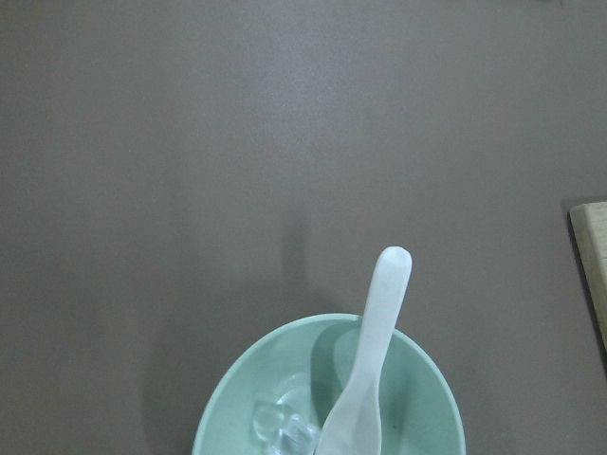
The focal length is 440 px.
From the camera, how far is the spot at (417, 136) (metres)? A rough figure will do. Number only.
0.32
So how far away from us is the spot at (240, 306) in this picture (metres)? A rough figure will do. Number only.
0.27
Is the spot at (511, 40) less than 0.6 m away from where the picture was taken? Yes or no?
yes
